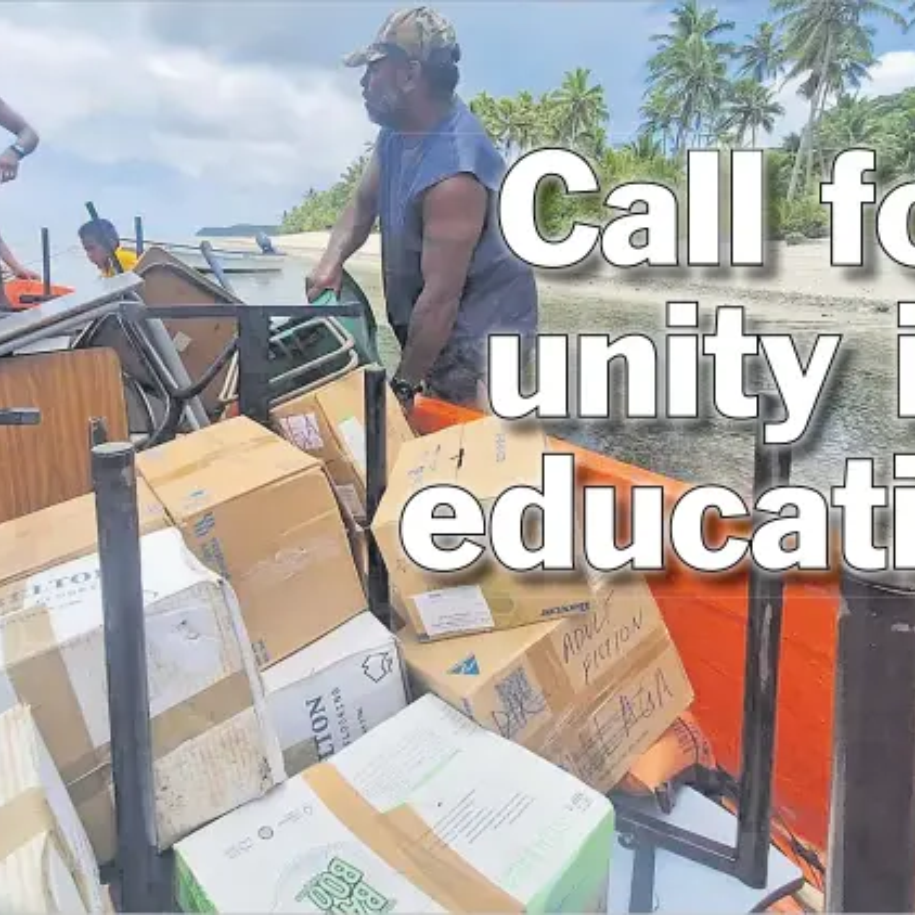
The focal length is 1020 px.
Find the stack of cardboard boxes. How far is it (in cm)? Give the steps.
Location: (527, 621)
Edges: (402, 452), (632, 759)
Span in the image = √((632 − 402)² + (759 − 452)²) = 384 px
Physical span ≈ 49.5 cm
Distance = focal length × physical span ÷ span in the image = 1020 × 49.5 ÷ 384 = 131.5 cm
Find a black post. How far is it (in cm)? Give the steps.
Location: (762, 668)
Edges: (753, 885), (770, 391)
Span in the image = √((770 − 753)² + (885 − 391)²) = 494 px
Physical span ≈ 58.7 cm
Distance = focal length × physical span ÷ span in the image = 1020 × 58.7 ÷ 494 = 121.2 cm
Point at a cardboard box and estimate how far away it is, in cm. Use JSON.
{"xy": [59, 690], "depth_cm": 102.7}
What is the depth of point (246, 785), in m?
1.079
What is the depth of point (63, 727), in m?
1.037
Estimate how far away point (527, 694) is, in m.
1.251
